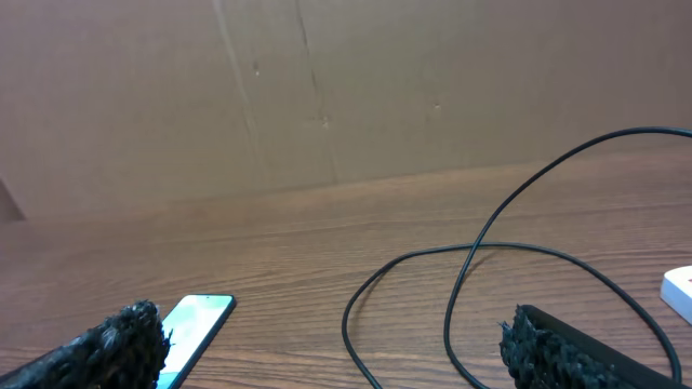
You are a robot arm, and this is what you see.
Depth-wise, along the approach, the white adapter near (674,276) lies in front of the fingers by 6.3 inches.
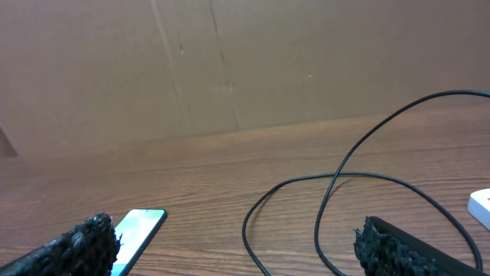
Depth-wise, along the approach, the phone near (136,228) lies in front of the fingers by 8.7 inches.
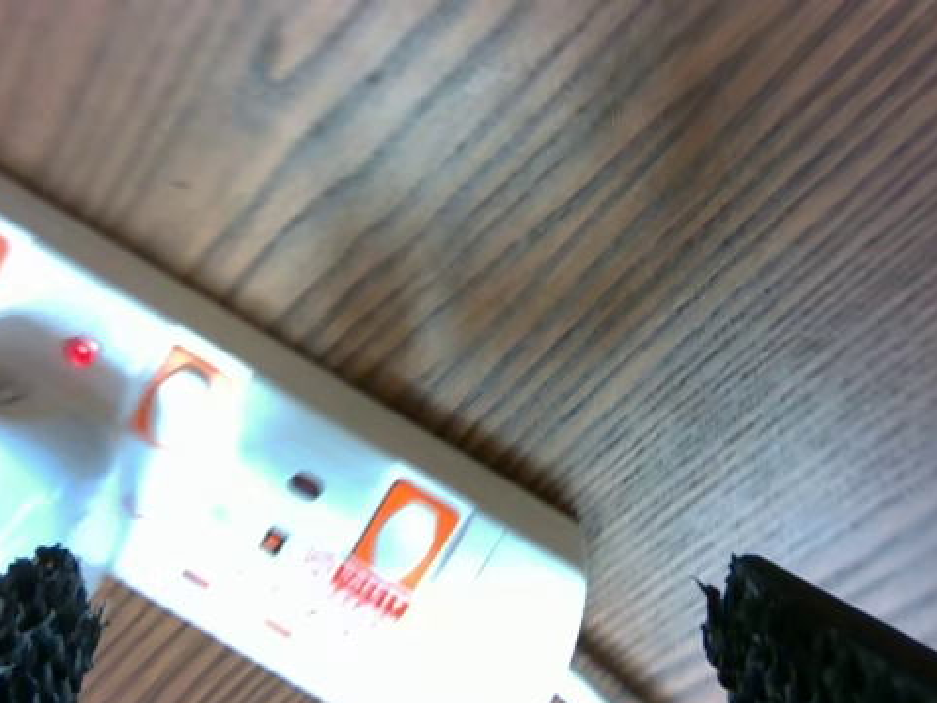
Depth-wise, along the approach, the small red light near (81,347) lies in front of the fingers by 1.9 inches.
